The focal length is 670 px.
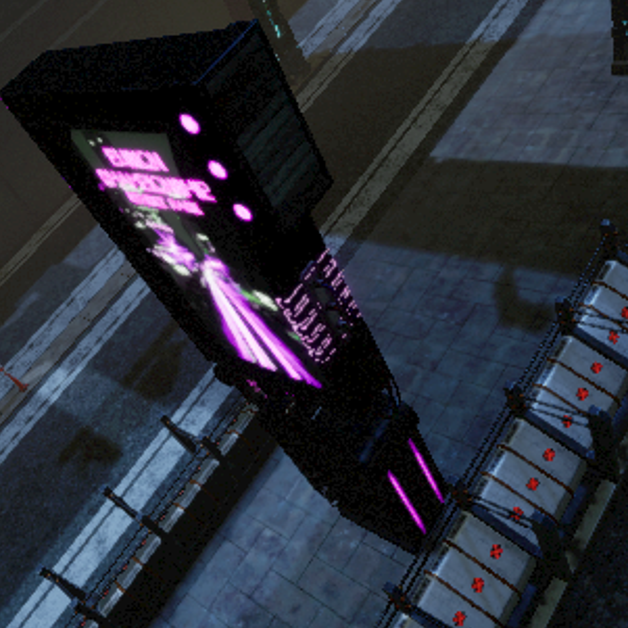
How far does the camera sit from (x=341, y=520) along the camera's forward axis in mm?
8244

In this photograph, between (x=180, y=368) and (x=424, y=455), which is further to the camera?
(x=180, y=368)

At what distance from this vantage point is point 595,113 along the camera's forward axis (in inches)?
453

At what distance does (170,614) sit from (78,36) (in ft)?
47.2

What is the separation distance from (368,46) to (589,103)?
20.4ft

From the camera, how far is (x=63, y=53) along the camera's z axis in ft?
14.8

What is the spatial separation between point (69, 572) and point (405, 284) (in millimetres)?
6577

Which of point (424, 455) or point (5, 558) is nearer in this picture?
point (424, 455)

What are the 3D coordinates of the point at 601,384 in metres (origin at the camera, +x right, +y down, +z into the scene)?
(3.10, 0.80, 7.76)

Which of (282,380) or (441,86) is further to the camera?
(441,86)

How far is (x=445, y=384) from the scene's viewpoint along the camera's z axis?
9037 millimetres

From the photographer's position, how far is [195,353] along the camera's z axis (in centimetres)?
1132

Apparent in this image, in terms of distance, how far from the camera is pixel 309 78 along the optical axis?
1641 centimetres

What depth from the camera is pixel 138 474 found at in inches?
392

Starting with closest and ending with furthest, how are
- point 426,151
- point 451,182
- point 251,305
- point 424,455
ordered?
point 251,305 < point 424,455 < point 451,182 < point 426,151

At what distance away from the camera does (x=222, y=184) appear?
377 centimetres

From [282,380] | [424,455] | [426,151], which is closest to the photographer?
[282,380]

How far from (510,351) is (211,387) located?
4.52 m

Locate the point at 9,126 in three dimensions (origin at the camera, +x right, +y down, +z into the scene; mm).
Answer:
(-7525, -4601, 15724)

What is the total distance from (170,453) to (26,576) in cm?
280

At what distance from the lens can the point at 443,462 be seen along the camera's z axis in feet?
27.2

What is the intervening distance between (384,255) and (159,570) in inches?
236

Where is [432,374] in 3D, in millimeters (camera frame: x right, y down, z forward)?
(1539, 830, 9221)
